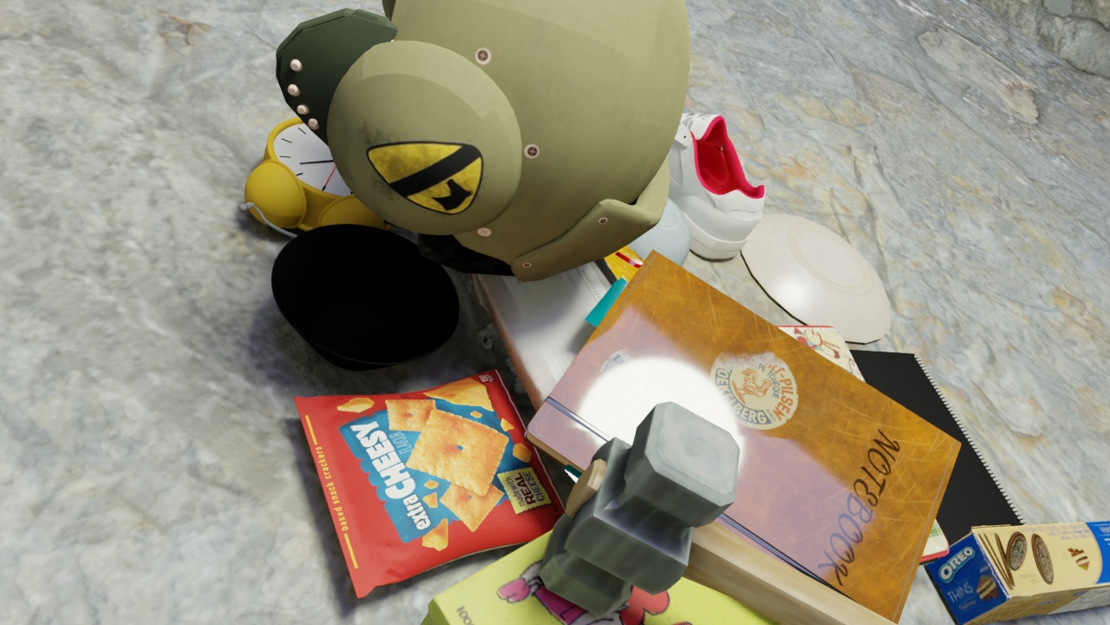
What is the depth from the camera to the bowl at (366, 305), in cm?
54.4
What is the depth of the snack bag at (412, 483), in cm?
49.5
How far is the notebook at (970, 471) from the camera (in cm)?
72.3
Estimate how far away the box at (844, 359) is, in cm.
62.6
